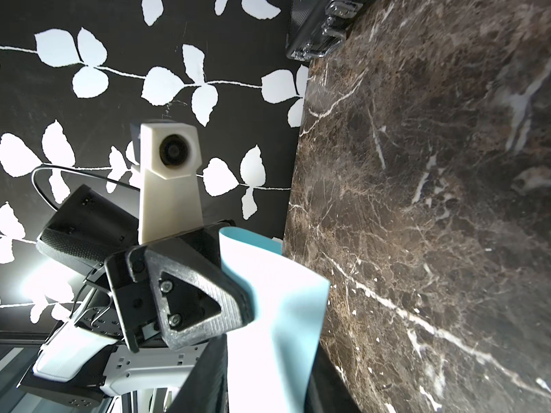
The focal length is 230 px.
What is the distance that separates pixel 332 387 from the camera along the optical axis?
0.065 metres

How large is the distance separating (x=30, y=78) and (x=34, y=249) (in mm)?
414

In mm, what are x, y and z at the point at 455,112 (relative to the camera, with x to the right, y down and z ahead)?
(128, -62, 177)

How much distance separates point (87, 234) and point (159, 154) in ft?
0.359

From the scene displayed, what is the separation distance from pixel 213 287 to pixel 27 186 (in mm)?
769

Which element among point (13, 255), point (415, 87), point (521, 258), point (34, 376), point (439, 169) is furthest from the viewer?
point (13, 255)

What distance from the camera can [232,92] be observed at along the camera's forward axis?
0.586 m

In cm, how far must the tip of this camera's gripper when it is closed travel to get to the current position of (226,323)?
2.2

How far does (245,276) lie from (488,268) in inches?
5.77

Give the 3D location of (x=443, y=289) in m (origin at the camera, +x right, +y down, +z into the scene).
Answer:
(0.119, 0.056, 0.172)

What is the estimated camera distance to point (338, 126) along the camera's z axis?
365 mm

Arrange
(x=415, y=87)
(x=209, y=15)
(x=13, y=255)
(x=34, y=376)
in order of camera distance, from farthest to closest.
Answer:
(x=13, y=255)
(x=209, y=15)
(x=34, y=376)
(x=415, y=87)

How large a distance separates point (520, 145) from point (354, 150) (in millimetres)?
180

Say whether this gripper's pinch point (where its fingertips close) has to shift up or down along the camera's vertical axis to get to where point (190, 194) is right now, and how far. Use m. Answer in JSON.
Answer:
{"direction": "up", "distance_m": 0.061}

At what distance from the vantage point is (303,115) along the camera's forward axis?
55.7cm

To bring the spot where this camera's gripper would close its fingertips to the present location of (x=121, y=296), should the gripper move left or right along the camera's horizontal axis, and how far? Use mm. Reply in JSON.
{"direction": "left", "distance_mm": 89}

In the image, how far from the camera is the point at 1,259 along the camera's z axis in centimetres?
59.2

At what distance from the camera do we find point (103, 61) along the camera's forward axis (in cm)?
52.4

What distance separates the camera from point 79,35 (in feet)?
1.654

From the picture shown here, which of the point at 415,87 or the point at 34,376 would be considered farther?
the point at 34,376

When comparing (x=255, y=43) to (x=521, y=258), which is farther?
(x=255, y=43)

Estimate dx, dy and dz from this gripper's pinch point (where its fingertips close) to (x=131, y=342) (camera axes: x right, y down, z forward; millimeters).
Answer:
(-86, 28, 45)

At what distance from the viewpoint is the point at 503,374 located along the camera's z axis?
13.3cm

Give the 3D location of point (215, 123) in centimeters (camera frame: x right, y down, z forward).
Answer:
(-15.9, -20.1, 59.7)

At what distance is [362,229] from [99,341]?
0.366 meters

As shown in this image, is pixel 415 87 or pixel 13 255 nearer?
pixel 415 87

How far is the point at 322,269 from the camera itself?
0.376m
